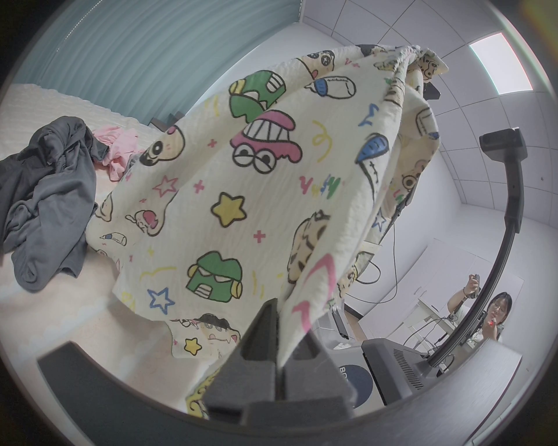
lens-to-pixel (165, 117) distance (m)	1.26
